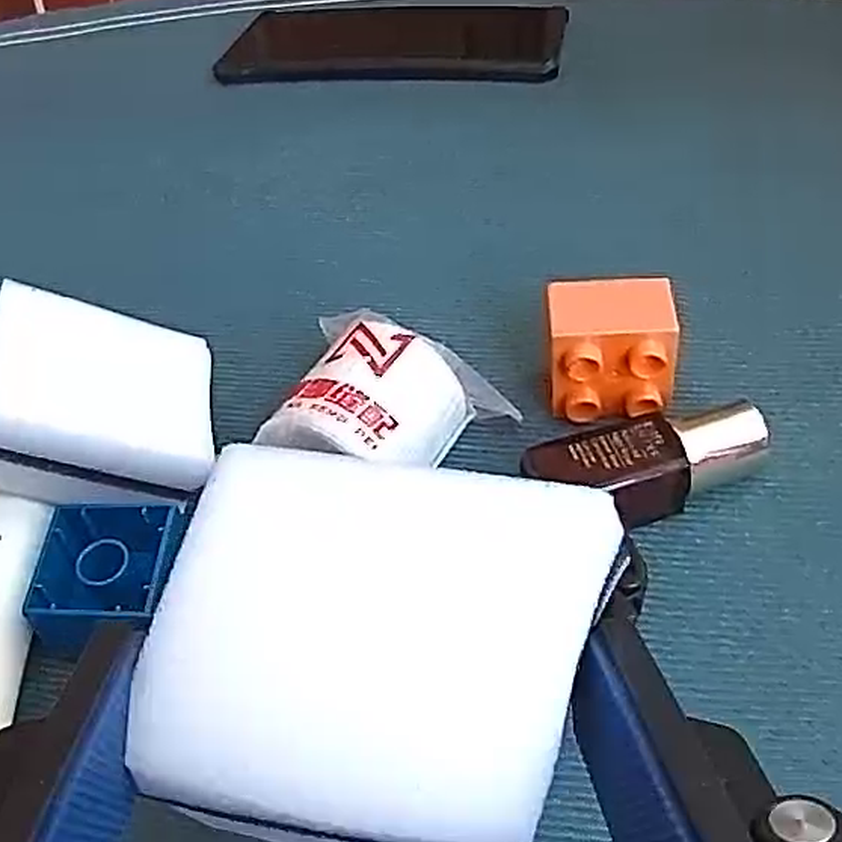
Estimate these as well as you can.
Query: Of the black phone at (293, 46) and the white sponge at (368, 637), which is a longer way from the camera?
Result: black phone
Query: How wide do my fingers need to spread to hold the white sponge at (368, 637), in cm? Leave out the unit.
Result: 5.0
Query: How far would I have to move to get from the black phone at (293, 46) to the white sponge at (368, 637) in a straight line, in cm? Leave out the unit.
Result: 38.5
